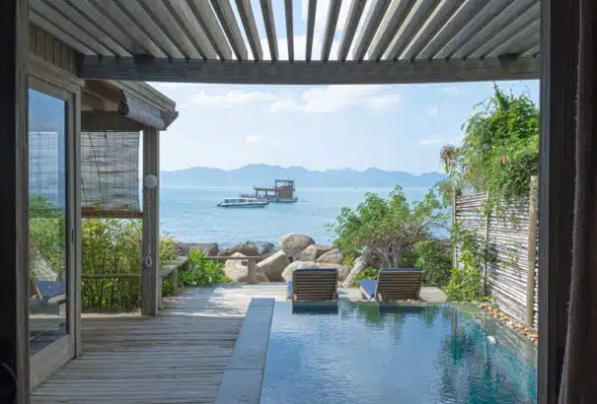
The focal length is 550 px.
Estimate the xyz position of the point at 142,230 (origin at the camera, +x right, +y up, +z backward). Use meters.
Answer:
(-1.97, -0.35, -6.98)

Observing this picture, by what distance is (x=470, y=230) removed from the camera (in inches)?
328

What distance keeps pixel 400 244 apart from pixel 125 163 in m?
5.82

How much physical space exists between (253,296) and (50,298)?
419 cm

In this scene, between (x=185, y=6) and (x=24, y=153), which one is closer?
(x=24, y=153)

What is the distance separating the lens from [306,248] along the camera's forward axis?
15739 mm

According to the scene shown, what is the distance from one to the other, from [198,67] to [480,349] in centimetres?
404

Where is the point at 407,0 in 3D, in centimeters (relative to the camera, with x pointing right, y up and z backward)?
(66, 123, -337)

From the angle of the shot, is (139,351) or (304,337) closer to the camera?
(139,351)

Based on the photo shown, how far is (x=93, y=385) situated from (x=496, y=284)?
5365mm

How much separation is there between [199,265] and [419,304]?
4363 mm

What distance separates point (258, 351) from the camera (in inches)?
199

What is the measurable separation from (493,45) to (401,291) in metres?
4.22

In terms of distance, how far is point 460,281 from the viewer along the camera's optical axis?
8515mm

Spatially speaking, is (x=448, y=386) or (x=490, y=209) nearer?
(x=448, y=386)

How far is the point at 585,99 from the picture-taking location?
1.36 metres

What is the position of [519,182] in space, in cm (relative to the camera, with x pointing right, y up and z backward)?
(271, 24, -678)

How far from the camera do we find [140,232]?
7317mm

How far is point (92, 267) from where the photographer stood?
23.2ft

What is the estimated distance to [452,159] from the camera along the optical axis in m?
9.67

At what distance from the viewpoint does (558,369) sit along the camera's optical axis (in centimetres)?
149

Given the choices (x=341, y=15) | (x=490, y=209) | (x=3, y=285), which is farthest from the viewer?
(x=490, y=209)

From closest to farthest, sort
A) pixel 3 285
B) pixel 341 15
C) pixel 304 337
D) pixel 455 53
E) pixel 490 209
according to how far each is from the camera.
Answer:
pixel 3 285, pixel 341 15, pixel 455 53, pixel 304 337, pixel 490 209
